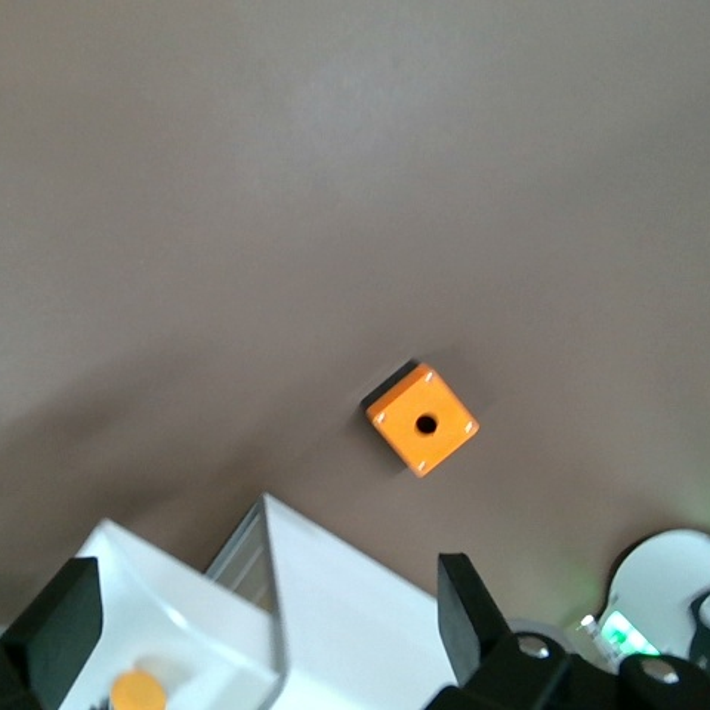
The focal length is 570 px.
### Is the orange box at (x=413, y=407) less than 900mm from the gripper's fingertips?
Yes

